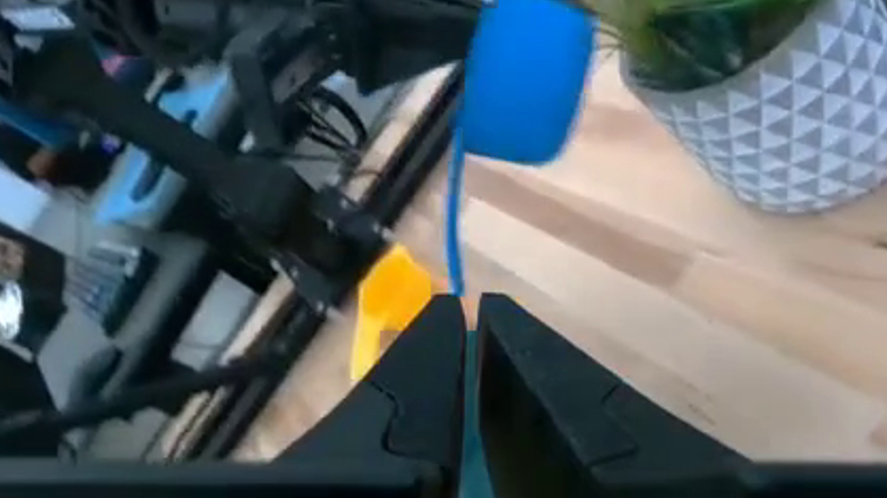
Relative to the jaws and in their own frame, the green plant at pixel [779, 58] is 7 inches right, 0 inches up and 10 inches forward.
